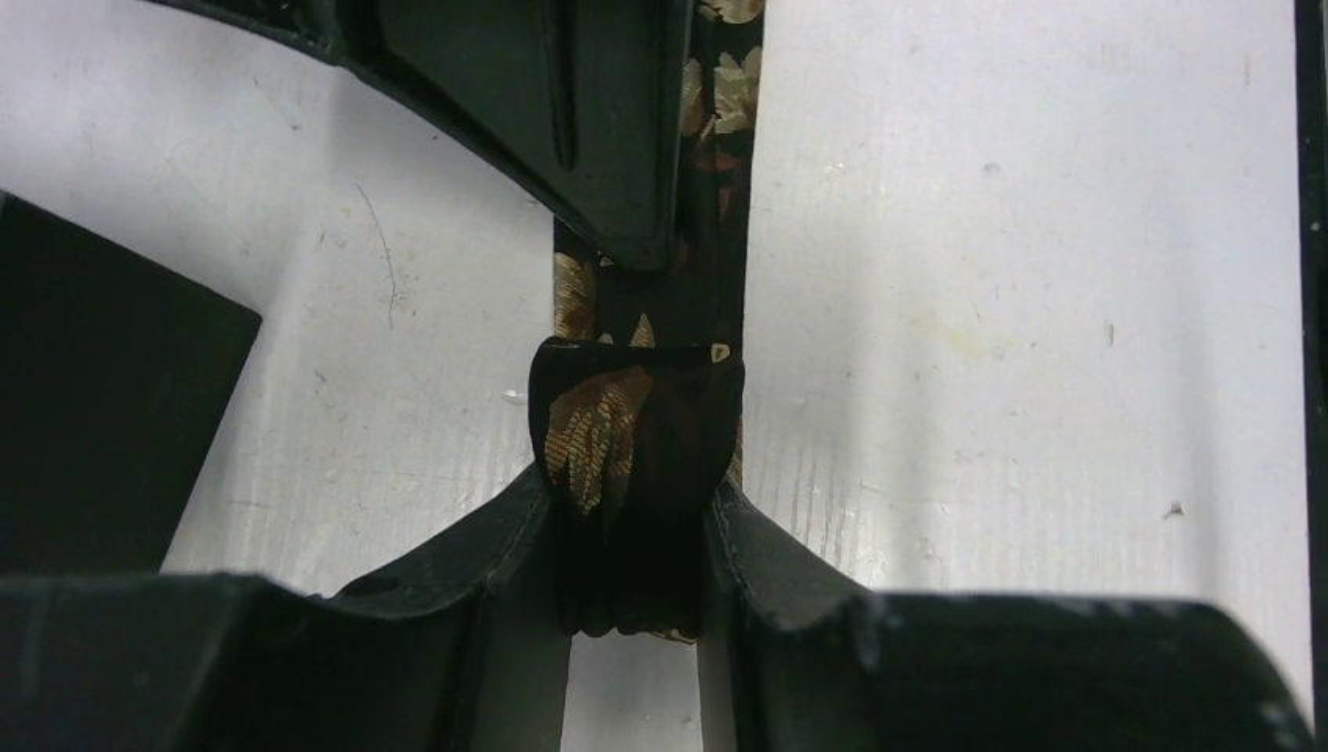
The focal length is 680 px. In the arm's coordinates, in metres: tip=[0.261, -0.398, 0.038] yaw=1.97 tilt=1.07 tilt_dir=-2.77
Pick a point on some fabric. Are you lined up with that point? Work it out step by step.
Fabric: pixel (638, 361)
Spot straight below the gripper: (637, 461)
Error right in the picture: about 0.000 m
Error up in the picture: about 0.015 m
Picture right, in the arm's axes = (cos(yaw), sin(yaw)) = (cos(1.97), sin(1.97)) = (-0.389, 0.921)
Picture up, in the arm's axes = (-sin(yaw), cos(yaw)) = (-0.921, -0.389)
Move = error right * picture right + error up * picture up = 0.000 * (-0.389, 0.921) + 0.015 * (-0.921, -0.389) = (-0.014, -0.006) m
Target = tip + move = (0.261, -0.398) + (-0.014, -0.006) = (0.247, -0.404) m
Length of the move = sqrt((-0.014)^2 + (-0.006)^2) = 0.015 m
Lined up (within 0.02 m)? 0.015 < 0.02, so yes
